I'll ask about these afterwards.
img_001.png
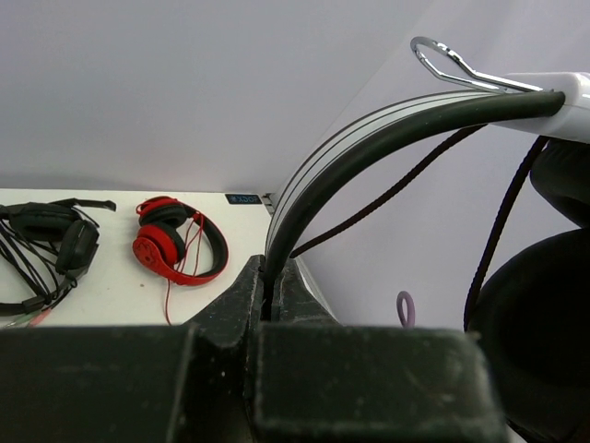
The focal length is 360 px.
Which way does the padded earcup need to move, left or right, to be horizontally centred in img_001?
left
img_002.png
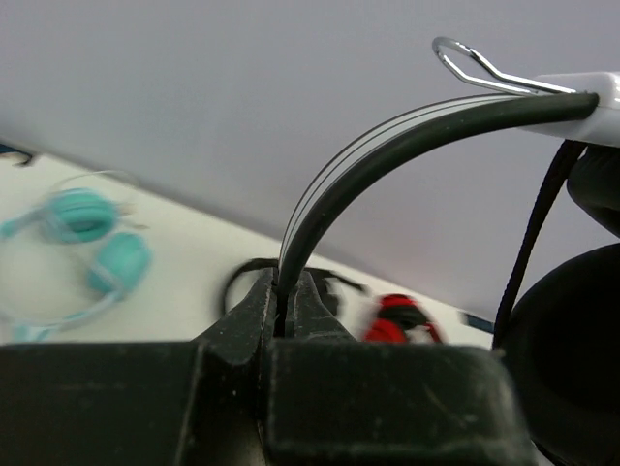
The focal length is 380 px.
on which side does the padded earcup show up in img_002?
left
